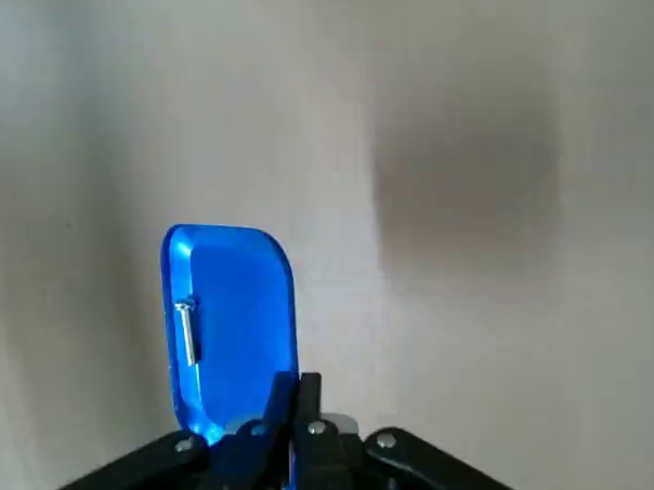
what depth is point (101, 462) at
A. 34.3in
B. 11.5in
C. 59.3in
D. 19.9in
D.

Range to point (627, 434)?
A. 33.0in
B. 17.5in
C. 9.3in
C.

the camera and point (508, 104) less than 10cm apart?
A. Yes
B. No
B.

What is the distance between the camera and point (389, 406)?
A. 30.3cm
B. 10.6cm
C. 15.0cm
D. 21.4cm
A.

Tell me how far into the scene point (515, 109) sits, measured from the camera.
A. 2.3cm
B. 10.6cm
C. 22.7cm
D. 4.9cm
C.

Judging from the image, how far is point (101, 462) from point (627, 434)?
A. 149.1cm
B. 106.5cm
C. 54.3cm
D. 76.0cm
C.

